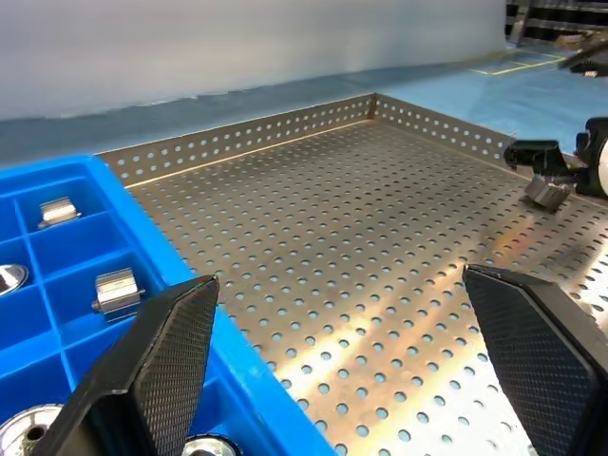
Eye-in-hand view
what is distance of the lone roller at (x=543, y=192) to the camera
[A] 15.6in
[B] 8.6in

A

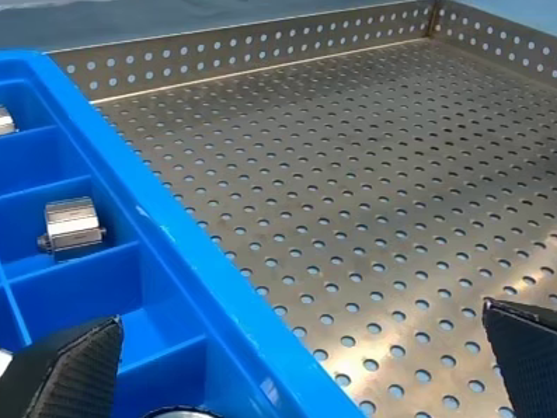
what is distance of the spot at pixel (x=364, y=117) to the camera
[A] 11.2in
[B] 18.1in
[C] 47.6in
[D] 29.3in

B

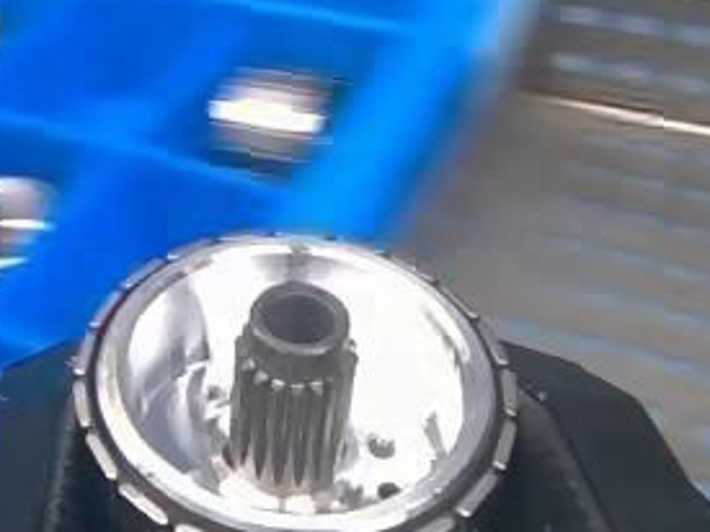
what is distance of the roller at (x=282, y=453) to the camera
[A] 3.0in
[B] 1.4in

A

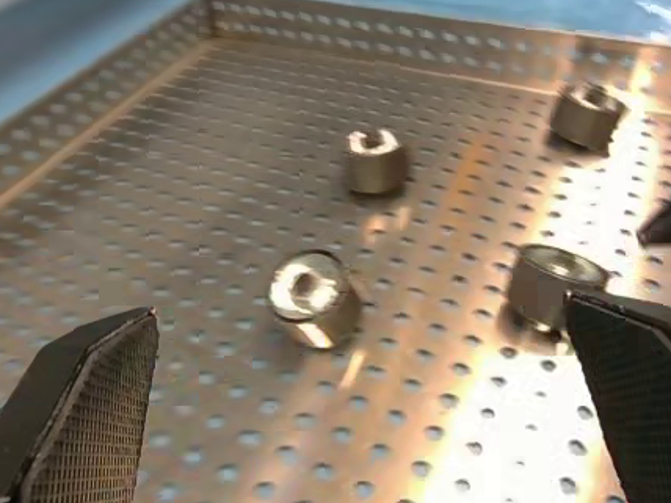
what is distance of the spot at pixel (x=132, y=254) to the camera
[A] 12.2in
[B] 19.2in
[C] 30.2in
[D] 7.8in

A

